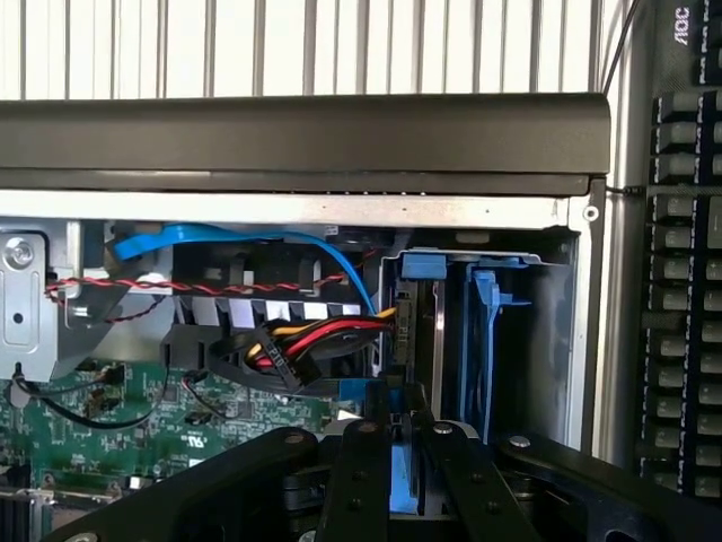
Query: Find which of point (616,460) and the disk at (434,326) lies farther from the camera.
Result: Point (616,460) is more distant.
Query: Give me the range from the camera to point (54,410). Answer in cm.
Result: The camera is 31.7 centimeters from point (54,410).
Query: Please tell me the depth of point (326,24) as seen from the camera. Answer in cm.
Result: Roughly 33.8 centimeters from the viewpoint.
Query: Which object, point (243,288) or point (182,331), has more distance to the camera?
Result: Probably point (182,331).
Query: Could you estimate how far point (465,52) is from the camera? Answer in cm.
Result: The depth is 32.6 centimeters.
